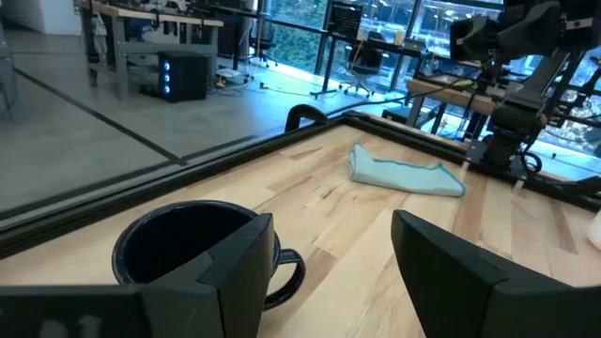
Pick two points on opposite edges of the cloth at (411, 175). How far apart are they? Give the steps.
Actual size ≈ 21.1 cm
Opposite edges: (349, 160), (465, 188)
Size in the image = √((465 − 349)² + (188 − 160)²) = 119 px
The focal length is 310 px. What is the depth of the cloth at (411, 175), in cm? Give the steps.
Depth = focal length × actual size ÷ size in the image = 310 × 21.1 ÷ 119 = 55.0 cm
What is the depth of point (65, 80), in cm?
312.2
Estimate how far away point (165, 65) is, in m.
2.937
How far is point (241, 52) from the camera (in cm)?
426.5
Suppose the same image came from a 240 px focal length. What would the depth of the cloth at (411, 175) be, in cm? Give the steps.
Depth = focal length × actual size ÷ size in the image = 240 × 21.1 ÷ 119 = 42.6 cm
